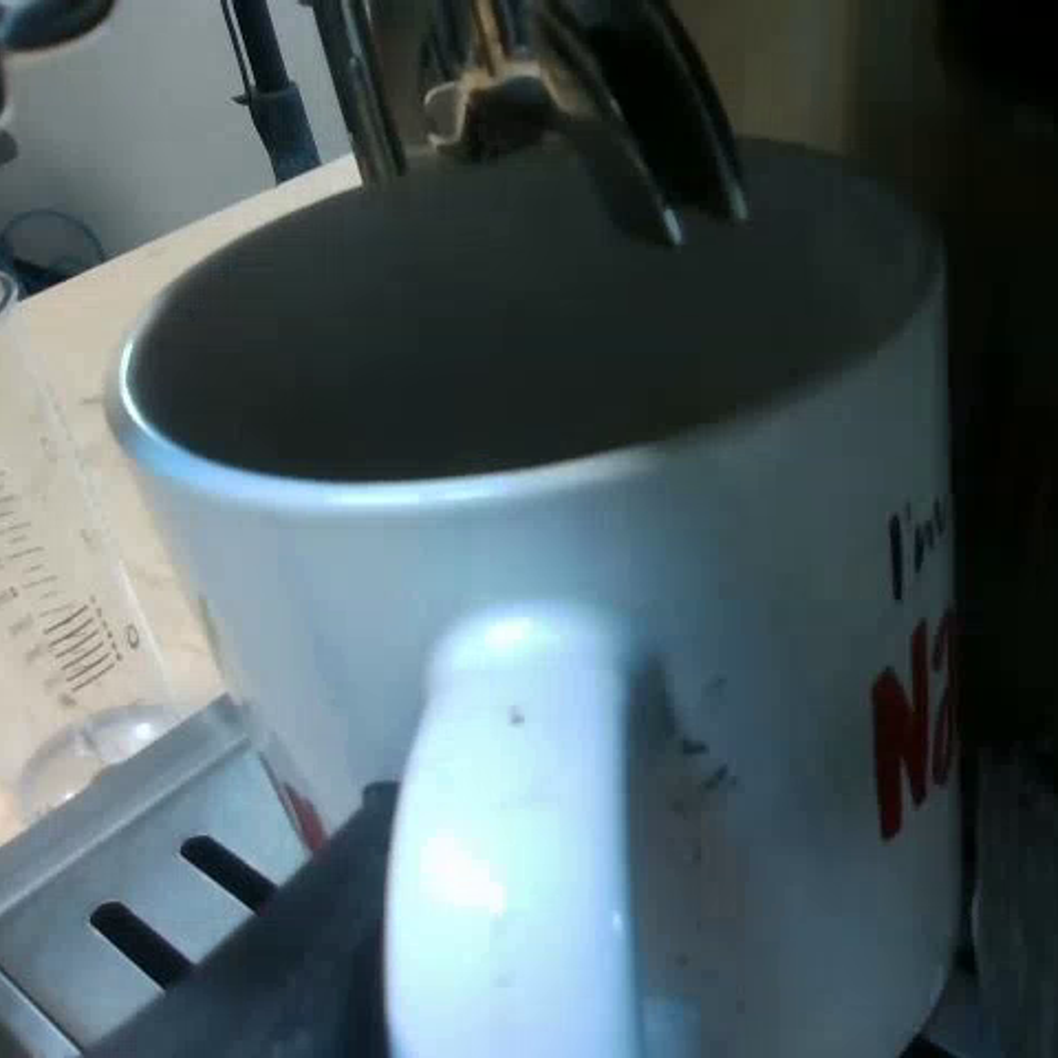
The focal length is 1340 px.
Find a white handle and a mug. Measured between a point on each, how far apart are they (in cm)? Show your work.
White handle: at (508, 827), depth ≈ 9.2 cm
Mug: at (552, 512), depth ≈ 10.3 cm
Offset in the image plane ≈ 2.2 cm
Depth offset = 10.3 - 9.2 = 1.1 cm
Straight-line distance = √(offset in the image plane² + depth offset²) = √(2.2² + 1.1²) = 2.5 cm
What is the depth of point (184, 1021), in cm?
8.1
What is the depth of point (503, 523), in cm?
10.2
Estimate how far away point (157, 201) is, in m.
1.005
